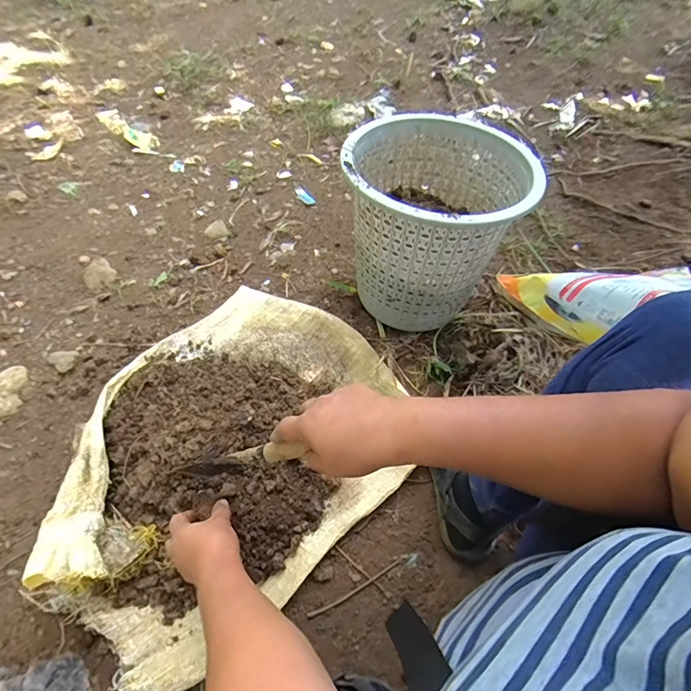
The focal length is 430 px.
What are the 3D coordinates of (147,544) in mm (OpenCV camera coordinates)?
(-263, 264, 566)

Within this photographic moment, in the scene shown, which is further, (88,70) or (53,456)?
(88,70)

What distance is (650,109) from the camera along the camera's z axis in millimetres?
1258

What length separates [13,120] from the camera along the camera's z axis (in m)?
1.194

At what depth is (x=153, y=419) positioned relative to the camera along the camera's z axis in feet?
2.209

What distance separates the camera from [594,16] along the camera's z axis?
5.620ft

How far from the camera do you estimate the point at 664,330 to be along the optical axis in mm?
334

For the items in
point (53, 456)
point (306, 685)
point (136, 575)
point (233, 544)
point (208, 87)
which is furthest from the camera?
point (208, 87)

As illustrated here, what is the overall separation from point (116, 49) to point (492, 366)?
1.686 meters

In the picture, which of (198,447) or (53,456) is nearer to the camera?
(198,447)

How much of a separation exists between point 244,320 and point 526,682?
68.4 cm

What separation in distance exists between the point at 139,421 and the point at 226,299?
28.3cm

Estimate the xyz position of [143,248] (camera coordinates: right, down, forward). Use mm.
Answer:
(-436, -210, 920)

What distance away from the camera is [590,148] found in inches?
45.84

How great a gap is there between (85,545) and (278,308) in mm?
457

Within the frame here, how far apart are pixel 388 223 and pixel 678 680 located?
21.39 inches

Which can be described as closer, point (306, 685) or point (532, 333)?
point (306, 685)

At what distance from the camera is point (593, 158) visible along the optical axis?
1.151 meters

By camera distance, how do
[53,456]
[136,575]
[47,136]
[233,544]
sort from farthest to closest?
1. [47,136]
2. [53,456]
3. [136,575]
4. [233,544]

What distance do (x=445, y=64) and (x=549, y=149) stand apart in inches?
21.89

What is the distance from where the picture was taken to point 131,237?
0.940m

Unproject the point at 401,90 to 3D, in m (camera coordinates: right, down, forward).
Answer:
(0.178, -0.818, 1.366)

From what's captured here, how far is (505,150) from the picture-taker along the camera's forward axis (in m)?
0.682
